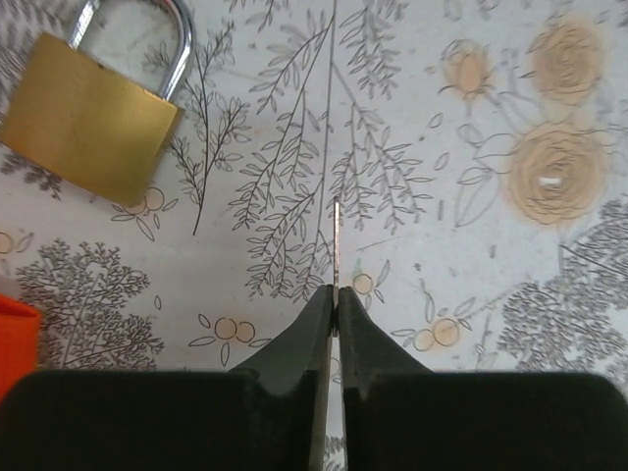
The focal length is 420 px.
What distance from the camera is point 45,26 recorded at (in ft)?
0.495

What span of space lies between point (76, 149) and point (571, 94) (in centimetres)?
17.8

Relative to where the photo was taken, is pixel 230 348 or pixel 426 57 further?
pixel 230 348

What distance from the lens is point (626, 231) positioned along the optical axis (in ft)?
0.543

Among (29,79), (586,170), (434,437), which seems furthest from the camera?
(586,170)

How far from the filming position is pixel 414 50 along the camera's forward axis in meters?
0.152

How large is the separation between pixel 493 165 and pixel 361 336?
0.331ft

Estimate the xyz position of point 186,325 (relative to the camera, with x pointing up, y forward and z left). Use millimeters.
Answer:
(-36, 173, 51)

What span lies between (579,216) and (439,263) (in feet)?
0.199

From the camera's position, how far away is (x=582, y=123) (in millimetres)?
157

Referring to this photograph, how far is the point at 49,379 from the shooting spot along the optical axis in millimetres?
35

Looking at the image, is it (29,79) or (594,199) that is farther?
(594,199)

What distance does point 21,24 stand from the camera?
0.495 ft

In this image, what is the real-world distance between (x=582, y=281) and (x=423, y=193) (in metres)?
0.079

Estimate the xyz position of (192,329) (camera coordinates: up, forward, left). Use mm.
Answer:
(-38, 174, 49)

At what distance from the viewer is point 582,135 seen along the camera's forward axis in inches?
6.22

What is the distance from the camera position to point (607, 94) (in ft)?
0.507

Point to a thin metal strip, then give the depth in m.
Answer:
(337,240), 0.164 m
